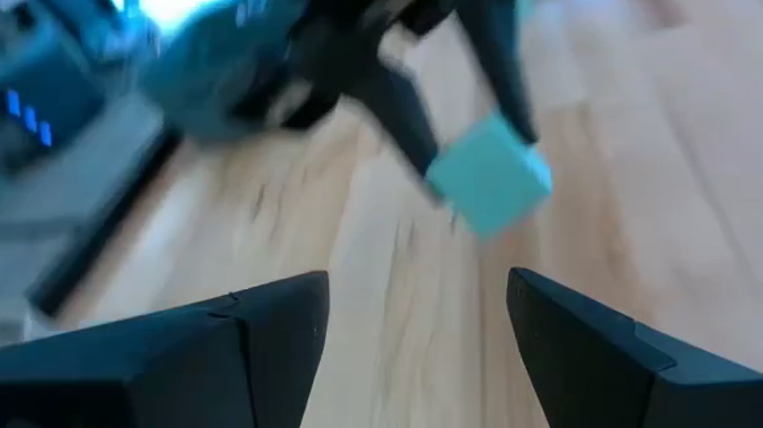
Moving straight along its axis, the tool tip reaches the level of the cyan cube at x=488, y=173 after 1.8 in.
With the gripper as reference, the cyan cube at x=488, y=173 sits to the right.
